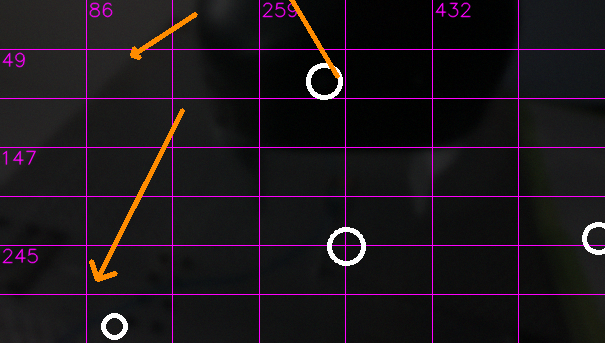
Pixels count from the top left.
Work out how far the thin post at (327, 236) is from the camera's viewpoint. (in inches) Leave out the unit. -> 20.6
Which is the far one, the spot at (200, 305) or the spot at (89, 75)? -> spot at (89, 75)
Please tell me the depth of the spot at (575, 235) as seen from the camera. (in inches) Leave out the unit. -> 27.5
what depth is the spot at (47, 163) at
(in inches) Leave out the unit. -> 25.3
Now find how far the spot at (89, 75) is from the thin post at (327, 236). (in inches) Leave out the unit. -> 64.8
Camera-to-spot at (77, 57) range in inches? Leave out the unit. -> 68.5
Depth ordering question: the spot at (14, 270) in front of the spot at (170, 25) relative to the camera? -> Yes.
